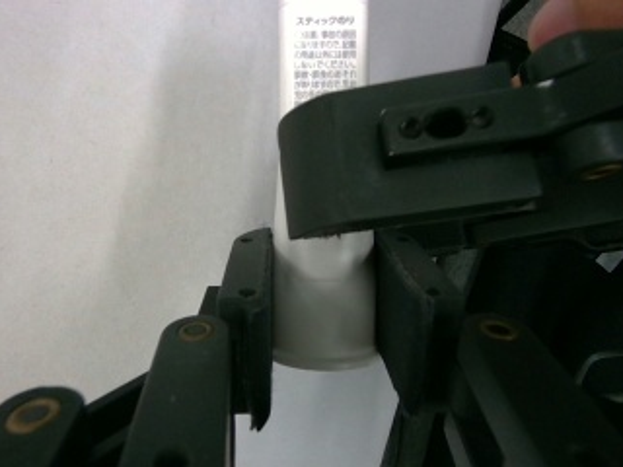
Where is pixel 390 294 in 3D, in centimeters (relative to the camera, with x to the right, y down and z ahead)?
(1.5, 1.1, 8.0)

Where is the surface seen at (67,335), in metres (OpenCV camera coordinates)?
(-0.074, 0.031, 0.123)

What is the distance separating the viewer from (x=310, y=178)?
0.06 m

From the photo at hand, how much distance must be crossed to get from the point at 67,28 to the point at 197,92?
0.138 ft

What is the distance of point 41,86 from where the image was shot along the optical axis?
120 mm

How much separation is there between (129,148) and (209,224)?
3.4cm

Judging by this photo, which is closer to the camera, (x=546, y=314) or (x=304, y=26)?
(x=304, y=26)

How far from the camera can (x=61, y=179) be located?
122 mm

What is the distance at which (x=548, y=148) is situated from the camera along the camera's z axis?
6.7 centimetres

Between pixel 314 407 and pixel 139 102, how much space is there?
11.6 centimetres

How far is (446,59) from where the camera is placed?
0.16m

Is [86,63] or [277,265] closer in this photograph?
[277,265]

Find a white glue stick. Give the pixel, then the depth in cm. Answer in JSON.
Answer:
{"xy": [322, 59], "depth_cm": 8.1}

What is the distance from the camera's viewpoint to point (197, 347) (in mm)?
60

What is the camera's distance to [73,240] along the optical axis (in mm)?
123

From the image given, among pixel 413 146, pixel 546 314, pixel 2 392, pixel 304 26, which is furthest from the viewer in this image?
pixel 546 314

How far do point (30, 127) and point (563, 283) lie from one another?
0.824 feet

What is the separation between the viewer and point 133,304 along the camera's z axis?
128 millimetres
